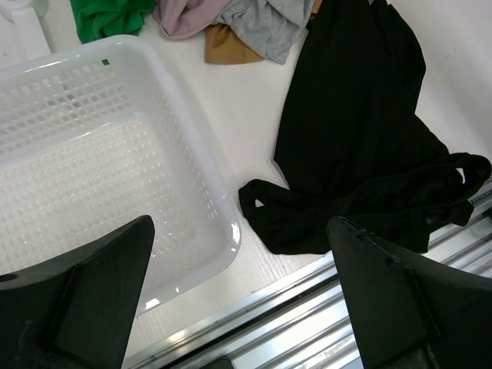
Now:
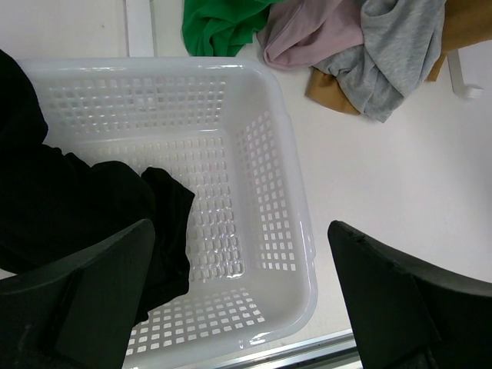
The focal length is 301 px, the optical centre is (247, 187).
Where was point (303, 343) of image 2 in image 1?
[272, 285]
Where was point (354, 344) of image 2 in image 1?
[323, 274]
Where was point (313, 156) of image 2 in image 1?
[236, 111]
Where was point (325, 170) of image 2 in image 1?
[251, 120]
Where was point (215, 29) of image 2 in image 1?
[101, 22]
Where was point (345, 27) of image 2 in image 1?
out of view
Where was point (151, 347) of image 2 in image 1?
hidden
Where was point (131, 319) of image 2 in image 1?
on the gripper
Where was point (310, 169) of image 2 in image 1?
[236, 124]
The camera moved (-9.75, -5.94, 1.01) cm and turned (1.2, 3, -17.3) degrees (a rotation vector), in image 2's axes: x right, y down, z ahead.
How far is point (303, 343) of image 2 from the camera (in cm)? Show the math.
Same point in image 1: (272, 285)
Lens distortion: small
With the camera's turn undone = (272, 285) rotated by (-1.2, -3, 17.3) degrees = (225, 293)
Shift in x = 225 − 303 = -78 px
Pixels from centre = 225 − 247 = -22 px
Depth = (focal length × move right − pixels from centre × move ahead) / shift = (301 × (-9.75) − (-22) × 1.01) / (-78) = (-2934.75 − (-22.22)) / (-78) = -2912.53 / (-78) = 37.3 cm
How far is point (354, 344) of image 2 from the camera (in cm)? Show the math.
Same point in image 1: (323, 274)
Lens distortion: small
With the camera's turn undone = (323, 274) rotated by (-1.2, -3, 17.3) degrees = (277, 296)
Shift in x = 277 − 354 = -77 px
Pixels from centre = 277 − 247 = 30 px
Depth = (focal length × move right − pixels from centre × move ahead) / shift = (301 × (-9.75) − 30 × 1.01) / (-77) = (-2934.75 − 30.3) / (-77) = -2965.05 / (-77) = 38.5 cm
